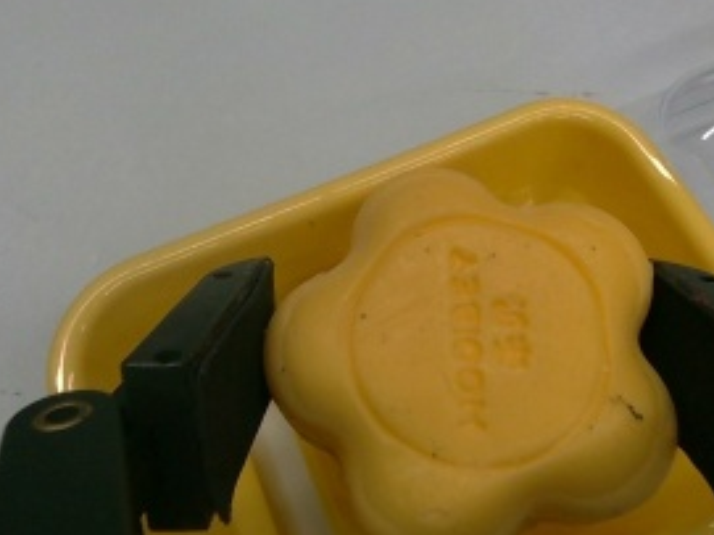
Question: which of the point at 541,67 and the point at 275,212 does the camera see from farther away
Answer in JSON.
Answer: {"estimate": "point at 541,67"}

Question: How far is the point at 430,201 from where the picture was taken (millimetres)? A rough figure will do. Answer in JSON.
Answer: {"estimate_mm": 83}

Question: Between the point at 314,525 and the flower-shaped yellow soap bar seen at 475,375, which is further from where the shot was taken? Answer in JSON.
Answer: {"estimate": "point at 314,525"}

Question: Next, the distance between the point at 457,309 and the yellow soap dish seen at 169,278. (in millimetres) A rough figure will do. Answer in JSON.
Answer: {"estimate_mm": 64}

